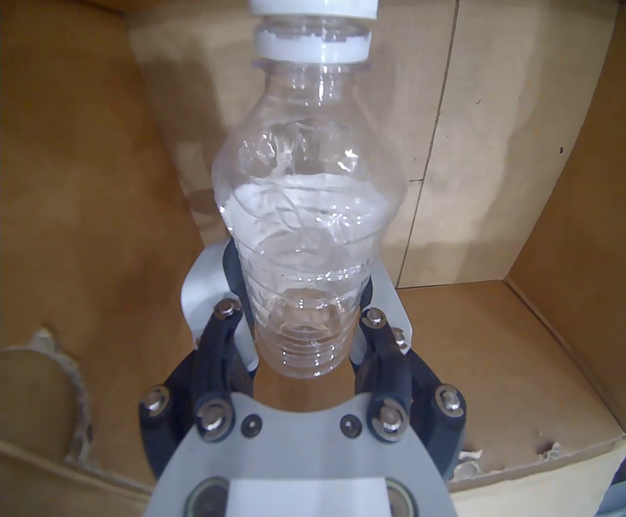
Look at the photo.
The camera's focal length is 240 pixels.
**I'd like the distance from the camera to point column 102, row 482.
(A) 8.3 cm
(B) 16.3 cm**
A

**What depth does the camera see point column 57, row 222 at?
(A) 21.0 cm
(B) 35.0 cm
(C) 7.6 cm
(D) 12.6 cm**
C

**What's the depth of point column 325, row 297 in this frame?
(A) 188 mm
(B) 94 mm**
B

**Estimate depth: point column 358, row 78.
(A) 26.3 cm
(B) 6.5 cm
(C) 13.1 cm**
C

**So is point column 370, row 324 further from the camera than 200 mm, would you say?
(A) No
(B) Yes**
A

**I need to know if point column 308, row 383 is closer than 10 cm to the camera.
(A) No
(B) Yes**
A

